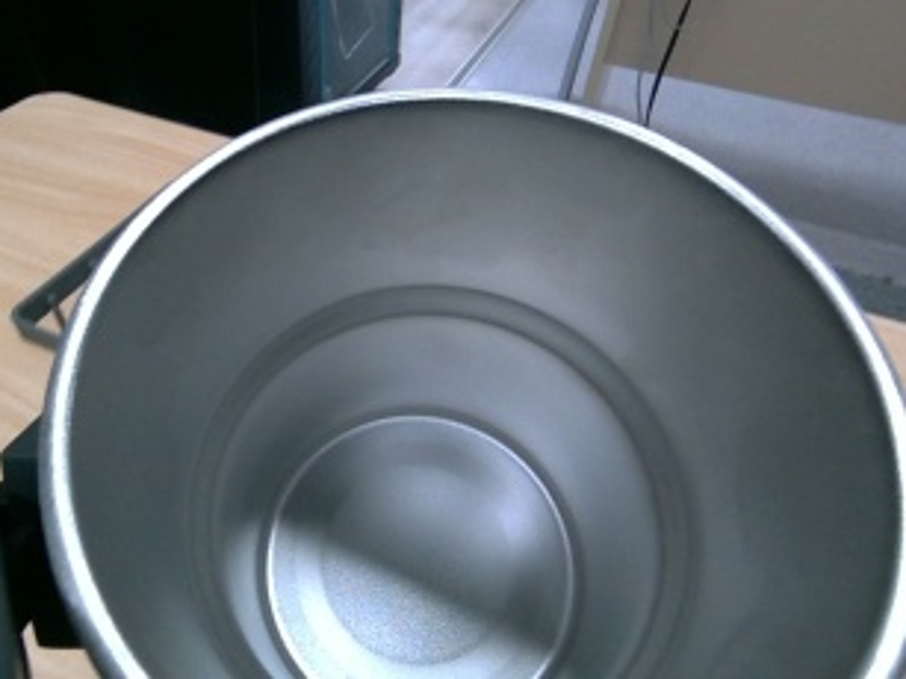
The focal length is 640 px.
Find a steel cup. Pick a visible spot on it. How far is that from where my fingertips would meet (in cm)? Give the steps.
Where the fingertips would meet: at (429, 373), depth ~ 11.2 cm
Steel cup: at (485, 414), depth ~ 12.1 cm
Ahead = object depth - fingertip depth = 12.1 - 11.2 = 0.9 cm
Right of the fingertips ~ 1.1 cm
Down from the fingertips ~ 0.8 cm
Straight-line distance = sqrt(ahead**2 + right**2 + down**2) = sqrt(0.9**2 + 1.1**2 + 0.8**2) = 1.6 cm
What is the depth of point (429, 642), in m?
0.111
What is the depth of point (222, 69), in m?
1.411
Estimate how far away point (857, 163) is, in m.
1.778
